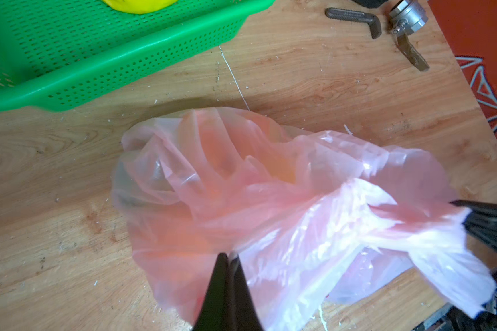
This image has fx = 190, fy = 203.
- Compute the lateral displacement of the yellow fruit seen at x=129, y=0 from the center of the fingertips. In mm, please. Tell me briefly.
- Something like 129 millimeters left.
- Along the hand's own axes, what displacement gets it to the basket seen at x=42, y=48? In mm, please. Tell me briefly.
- Move 236 millimeters left, 89 millimeters up and 220 millimeters forward.
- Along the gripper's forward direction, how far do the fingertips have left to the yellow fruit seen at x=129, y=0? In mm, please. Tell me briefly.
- About 262 millimeters along the axis.
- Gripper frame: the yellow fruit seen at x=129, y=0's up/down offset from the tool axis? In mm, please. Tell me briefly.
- Target offset 144 millimeters up.
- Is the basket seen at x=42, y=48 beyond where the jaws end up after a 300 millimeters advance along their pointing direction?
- No.
